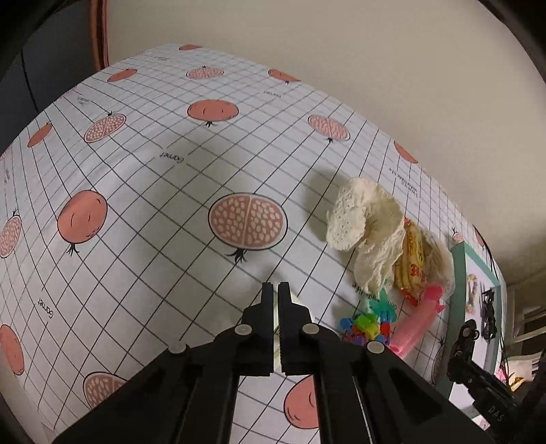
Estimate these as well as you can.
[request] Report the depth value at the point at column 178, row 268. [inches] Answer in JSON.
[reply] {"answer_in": 6.2}
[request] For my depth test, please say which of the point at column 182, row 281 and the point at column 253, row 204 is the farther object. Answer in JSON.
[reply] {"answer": "point at column 253, row 204"}
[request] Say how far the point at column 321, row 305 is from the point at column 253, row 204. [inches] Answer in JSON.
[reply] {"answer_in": 4.5}
